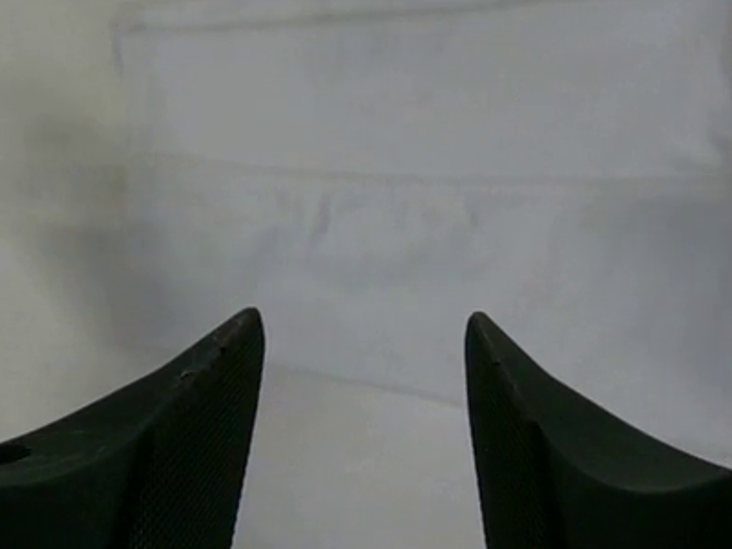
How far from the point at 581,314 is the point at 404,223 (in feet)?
0.29

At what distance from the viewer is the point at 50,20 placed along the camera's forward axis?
1.359ft

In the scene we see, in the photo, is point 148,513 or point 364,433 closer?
point 148,513

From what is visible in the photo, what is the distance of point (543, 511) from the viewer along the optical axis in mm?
73

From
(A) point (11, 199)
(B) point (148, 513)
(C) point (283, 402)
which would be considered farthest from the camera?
(A) point (11, 199)

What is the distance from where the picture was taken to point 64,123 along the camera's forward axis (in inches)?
16.93

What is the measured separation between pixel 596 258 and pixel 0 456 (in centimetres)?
25.0

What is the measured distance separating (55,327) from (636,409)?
373 mm

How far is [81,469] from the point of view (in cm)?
7.1

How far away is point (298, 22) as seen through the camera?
33.0 cm

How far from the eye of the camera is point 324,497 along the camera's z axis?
0.40 m

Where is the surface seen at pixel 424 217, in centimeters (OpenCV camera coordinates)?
(2.6, -2.6, 32.4)

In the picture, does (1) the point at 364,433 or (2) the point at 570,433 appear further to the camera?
(1) the point at 364,433

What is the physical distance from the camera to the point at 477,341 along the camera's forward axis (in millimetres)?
130

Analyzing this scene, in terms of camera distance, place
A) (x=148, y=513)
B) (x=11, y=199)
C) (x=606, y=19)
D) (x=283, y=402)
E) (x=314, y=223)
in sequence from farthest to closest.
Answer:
(x=11, y=199), (x=283, y=402), (x=314, y=223), (x=606, y=19), (x=148, y=513)

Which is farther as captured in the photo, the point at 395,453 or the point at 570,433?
the point at 395,453

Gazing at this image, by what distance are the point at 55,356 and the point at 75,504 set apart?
1.556ft

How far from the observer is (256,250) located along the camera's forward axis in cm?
37.9

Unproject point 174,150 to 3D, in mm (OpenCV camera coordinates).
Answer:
(-104, -67, 390)

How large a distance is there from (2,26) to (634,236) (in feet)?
1.28

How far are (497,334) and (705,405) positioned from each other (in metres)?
0.20

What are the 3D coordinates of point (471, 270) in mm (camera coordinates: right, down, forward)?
(47, -2, 319)

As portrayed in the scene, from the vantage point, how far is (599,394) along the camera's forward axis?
0.30 metres
